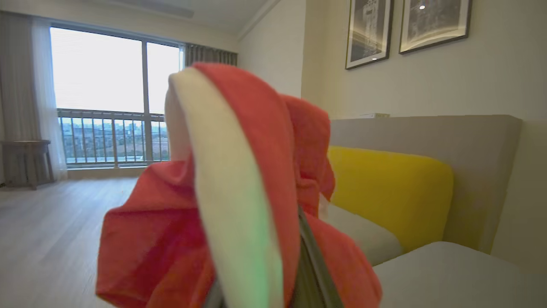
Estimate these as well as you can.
| the spot at pixel (87, 296) z-depth | 0.837 m. |
| estimated 3D distance, the spot at pixel (68, 294) to the spot at pixel (367, 238) | 1.229 m. |
| the spot at pixel (374, 241) distance from the spot at pixel (109, 182) | 2.587 m. |
| the spot at pixel (448, 147) depth (from camera) | 0.819 m. |
| depth reading for the spot at pixel (109, 182) | 2.235 m. |
| depth diff the spot at pixel (65, 78) - the spot at pixel (367, 238) | 1.783 m. |
| the spot at pixel (68, 294) camera depth | 0.832 m. |
